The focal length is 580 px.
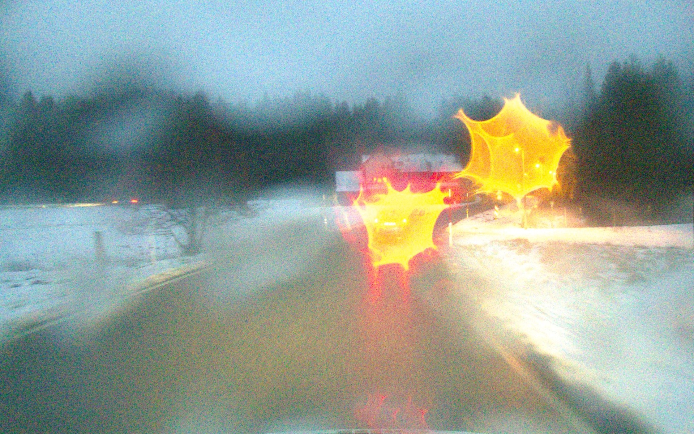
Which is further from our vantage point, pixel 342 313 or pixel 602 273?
pixel 602 273

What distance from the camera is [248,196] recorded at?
35.3 m

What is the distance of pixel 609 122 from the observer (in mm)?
73268

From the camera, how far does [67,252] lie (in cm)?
4383

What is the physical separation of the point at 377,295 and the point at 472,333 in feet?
10.9

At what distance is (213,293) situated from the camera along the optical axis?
36.7ft

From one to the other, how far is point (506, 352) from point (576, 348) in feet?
3.08

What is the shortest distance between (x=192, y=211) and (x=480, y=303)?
28.3 m

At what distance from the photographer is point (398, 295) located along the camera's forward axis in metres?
11.2

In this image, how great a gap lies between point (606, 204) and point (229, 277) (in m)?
41.0

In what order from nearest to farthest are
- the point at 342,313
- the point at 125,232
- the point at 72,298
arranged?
the point at 342,313 → the point at 72,298 → the point at 125,232

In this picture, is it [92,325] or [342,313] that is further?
[342,313]

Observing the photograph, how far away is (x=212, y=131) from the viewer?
35.5 m

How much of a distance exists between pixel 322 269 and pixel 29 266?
2841 cm

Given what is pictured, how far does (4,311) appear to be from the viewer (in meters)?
9.58

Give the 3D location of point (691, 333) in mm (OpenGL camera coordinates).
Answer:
(4310, -1457, -7430)

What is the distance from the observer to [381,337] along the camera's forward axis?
737 centimetres

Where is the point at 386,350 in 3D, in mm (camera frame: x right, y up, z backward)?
(390, -1519, -6803)

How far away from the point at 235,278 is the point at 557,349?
801cm

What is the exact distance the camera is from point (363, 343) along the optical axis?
6.90 meters

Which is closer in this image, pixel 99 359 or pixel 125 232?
pixel 99 359

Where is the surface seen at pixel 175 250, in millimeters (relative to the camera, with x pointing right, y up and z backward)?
(-13428, -2668, -44279)

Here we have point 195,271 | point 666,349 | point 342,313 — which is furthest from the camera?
point 195,271
